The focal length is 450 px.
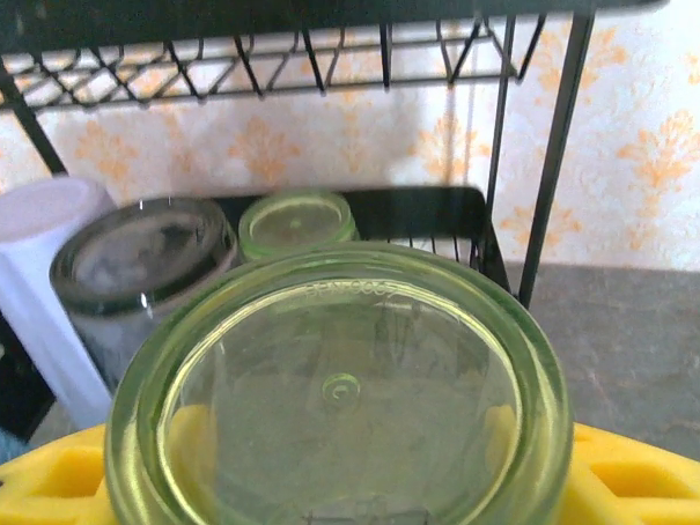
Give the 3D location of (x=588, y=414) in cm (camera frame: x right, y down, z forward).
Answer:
(14.0, 9.0, 26.1)

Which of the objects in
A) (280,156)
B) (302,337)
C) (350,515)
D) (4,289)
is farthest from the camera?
(280,156)

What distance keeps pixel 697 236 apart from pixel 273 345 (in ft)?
1.191

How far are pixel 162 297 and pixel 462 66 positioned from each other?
23.4cm

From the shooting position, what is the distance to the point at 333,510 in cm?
6.1

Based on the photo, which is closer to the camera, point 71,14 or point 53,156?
point 71,14

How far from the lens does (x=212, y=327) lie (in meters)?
0.077

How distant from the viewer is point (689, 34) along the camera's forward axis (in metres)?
0.248

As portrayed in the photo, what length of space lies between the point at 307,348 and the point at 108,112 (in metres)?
0.362

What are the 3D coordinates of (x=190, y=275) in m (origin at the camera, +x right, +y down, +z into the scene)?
(-0.052, 0.004, 0.150)

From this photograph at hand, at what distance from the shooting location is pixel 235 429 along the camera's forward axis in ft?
0.230

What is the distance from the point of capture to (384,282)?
8.3cm

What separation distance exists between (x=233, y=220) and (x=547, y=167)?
26.5 cm

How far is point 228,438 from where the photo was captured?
2.72 inches

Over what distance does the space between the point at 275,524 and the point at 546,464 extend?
0.037 m

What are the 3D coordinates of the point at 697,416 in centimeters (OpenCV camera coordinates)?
(19.9, 8.9, 25.2)

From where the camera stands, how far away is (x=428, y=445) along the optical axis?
0.216 feet

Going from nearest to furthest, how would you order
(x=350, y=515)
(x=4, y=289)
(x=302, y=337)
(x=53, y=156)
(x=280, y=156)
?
(x=350, y=515)
(x=302, y=337)
(x=4, y=289)
(x=53, y=156)
(x=280, y=156)

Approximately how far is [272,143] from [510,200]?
0.612ft

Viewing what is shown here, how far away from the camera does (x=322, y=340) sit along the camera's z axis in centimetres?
8.0

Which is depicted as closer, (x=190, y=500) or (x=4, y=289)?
(x=190, y=500)

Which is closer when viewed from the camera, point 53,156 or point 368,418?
point 368,418

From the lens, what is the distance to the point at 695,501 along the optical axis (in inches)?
2.30
